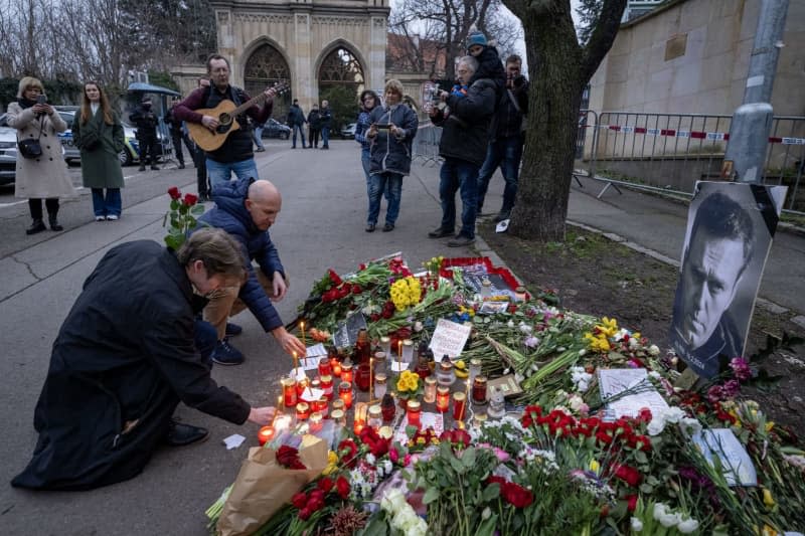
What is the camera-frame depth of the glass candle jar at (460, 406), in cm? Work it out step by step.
Opposite edges: (459, 391), (460, 420)
Physical size across the view ~ 17.2 cm
Size in pixels = sqrt((460 - 459)**2 + (420 - 391)**2) = 29 px
Focal length ~ 500 px
Depth = focal length * physical size / size in pixels = 500 * 17.2 / 29 = 296.6 cm
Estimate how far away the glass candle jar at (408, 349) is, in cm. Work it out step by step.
Opposite edges: (408, 338), (407, 363)
Physical size across the view ~ 17.7 cm
Size in pixels = sqrt((408 - 407)**2 + (363 - 338)**2) = 25 px
Depth = focal length * physical size / size in pixels = 500 * 17.7 / 25 = 354.0 cm
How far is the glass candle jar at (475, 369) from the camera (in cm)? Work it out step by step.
Opposite edges: (473, 358), (473, 381)
Physical size across the view ~ 15.3 cm
Size in pixels = 381 - 358 = 23 px
Depth = focal length * physical size / size in pixels = 500 * 15.3 / 23 = 332.6 cm
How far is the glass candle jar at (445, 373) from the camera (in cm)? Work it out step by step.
Opposite edges: (444, 355), (449, 386)
Physical size across the view ~ 20.4 cm
Size in pixels = sqrt((449 - 444)**2 + (386 - 355)**2) = 31 px
Depth = focal length * physical size / size in pixels = 500 * 20.4 / 31 = 329.0 cm
